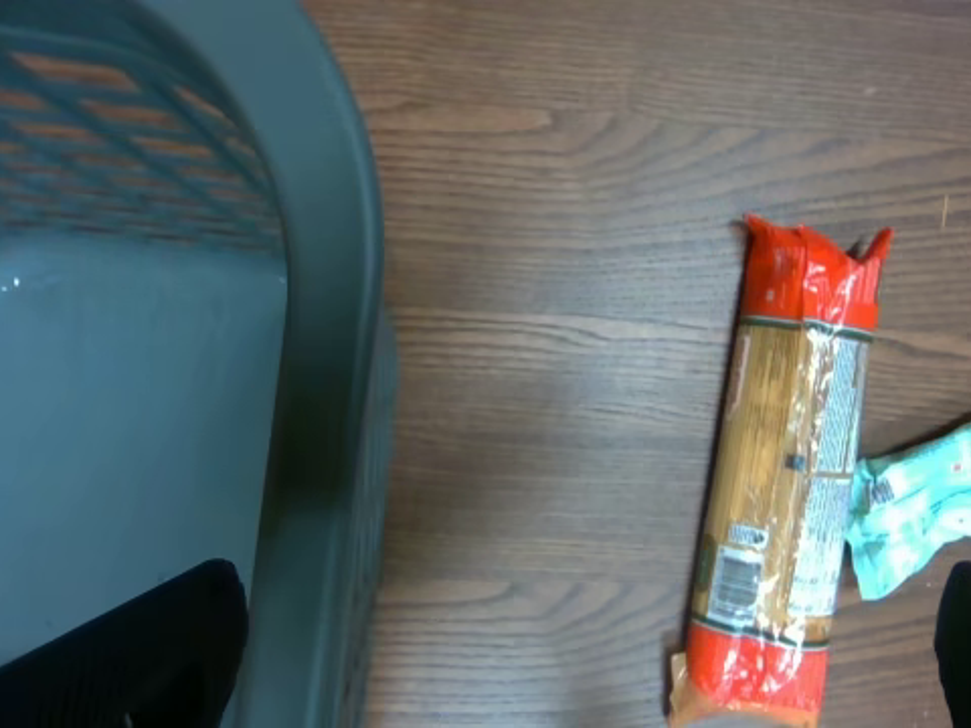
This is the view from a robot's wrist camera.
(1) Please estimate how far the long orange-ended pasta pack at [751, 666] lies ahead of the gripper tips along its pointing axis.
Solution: 7.6 in along the approach axis.
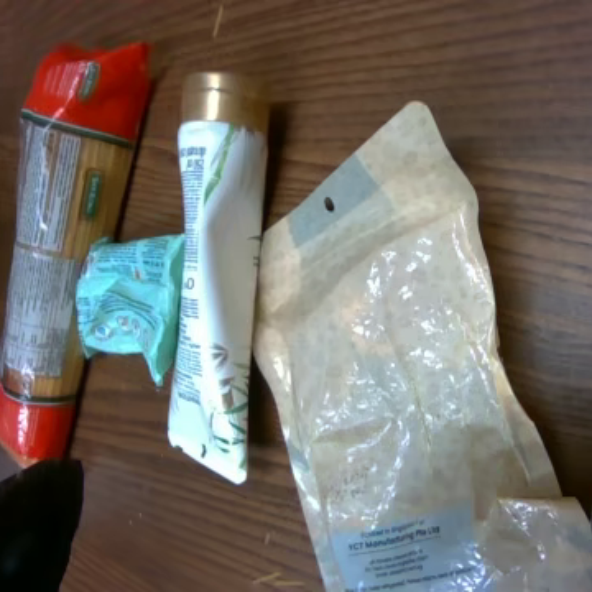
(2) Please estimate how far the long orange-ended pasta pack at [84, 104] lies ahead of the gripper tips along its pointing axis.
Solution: 11.0 in along the approach axis.
